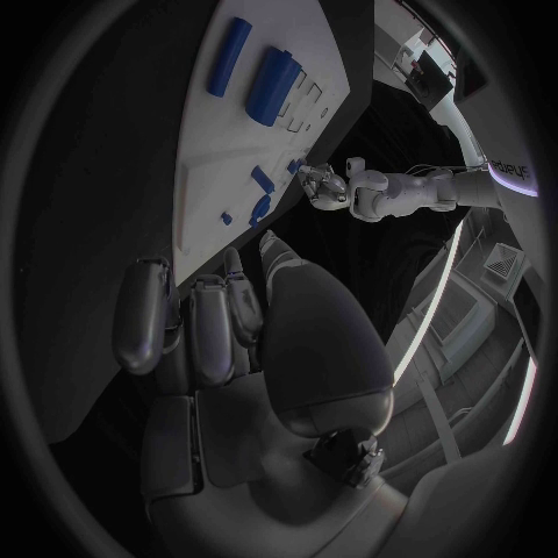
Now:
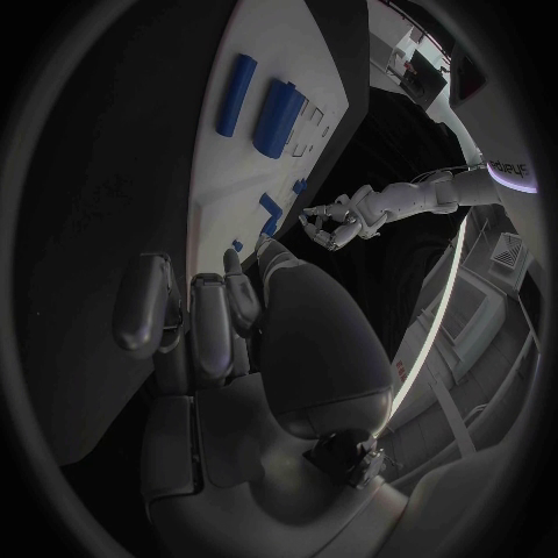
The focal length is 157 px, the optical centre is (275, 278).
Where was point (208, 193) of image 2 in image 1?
[197, 157]
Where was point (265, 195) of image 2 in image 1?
[258, 169]
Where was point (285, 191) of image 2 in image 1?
[280, 169]
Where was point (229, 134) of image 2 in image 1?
[220, 94]
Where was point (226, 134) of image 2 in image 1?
[216, 94]
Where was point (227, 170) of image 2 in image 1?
[217, 135]
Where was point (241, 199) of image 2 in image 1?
[231, 167]
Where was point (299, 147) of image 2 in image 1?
[295, 121]
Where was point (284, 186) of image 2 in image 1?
[278, 163]
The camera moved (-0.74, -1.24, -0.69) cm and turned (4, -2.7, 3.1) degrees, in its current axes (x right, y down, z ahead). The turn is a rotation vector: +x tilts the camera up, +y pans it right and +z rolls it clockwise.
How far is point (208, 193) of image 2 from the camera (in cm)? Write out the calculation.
Match in image 1: (197, 157)
Lens distortion: too large to triangulate
Depth ≈ 13.7 cm
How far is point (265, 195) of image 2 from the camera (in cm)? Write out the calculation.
Match in image 1: (258, 169)
Lens distortion: too large to triangulate
Depth ≈ 22.3 cm
